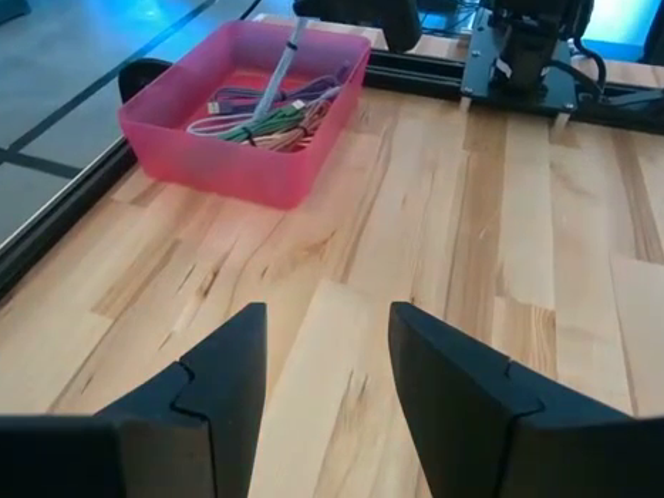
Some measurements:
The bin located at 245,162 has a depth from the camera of 39.9 cm.
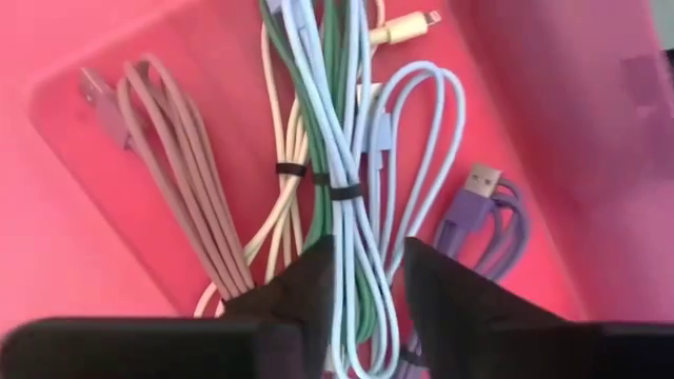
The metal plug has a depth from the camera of 14.5 cm.
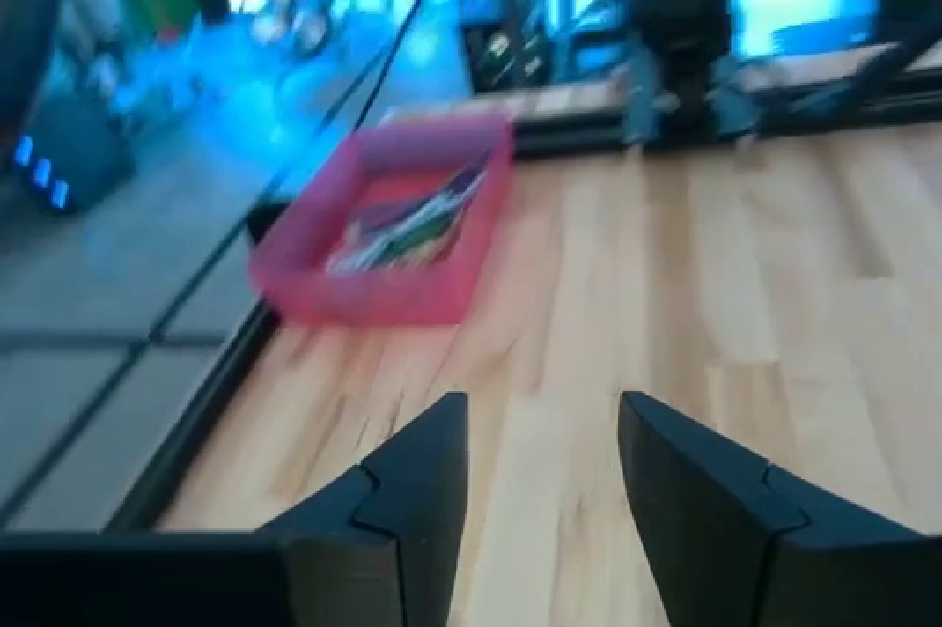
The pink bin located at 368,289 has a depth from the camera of 44.3 cm.
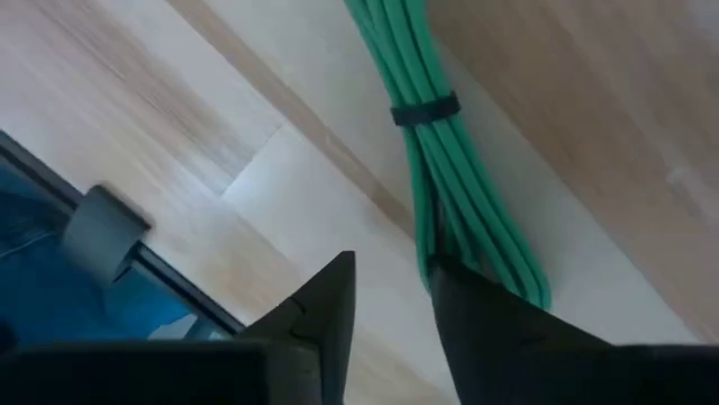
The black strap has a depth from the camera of 8.1 cm.
